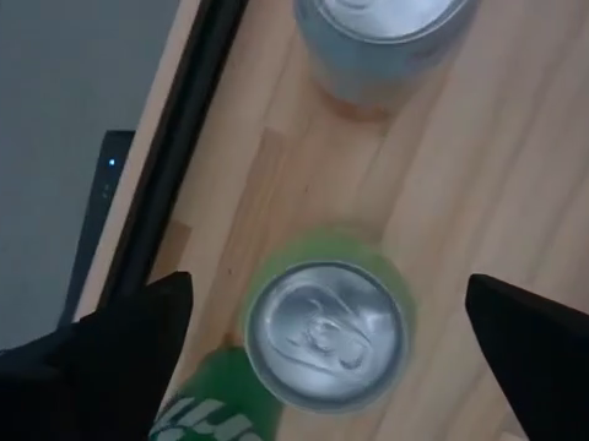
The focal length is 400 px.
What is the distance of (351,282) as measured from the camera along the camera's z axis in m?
0.125

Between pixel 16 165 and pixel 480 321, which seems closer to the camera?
pixel 480 321

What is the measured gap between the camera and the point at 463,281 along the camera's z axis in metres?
0.240

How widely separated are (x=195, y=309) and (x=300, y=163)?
117 mm

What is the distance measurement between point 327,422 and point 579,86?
25.4 cm

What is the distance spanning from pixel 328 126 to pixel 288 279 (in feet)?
0.456

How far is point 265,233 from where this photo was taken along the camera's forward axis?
252 mm

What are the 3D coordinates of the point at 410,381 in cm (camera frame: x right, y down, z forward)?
(7.4, 10.2, 24.9)

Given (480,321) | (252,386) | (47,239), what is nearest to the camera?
(480,321)

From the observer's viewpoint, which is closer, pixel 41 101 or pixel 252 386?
pixel 252 386

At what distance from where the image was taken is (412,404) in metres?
0.250

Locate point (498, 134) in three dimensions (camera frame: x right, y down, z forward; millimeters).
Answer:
(120, -51, 230)

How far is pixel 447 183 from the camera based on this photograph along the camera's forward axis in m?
0.236

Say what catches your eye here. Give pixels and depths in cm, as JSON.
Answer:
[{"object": "light green can", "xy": [327, 331], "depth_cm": 12.6}, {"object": "dark green can", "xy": [211, 410], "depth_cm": 17.6}, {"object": "tabletop", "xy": [241, 153], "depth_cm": 24.9}, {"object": "silver can", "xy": [382, 38], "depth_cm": 13.1}]

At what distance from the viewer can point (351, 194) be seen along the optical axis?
9.58 inches

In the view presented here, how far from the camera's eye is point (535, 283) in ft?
0.771

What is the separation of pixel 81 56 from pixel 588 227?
4.063ft

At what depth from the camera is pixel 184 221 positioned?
0.257 meters
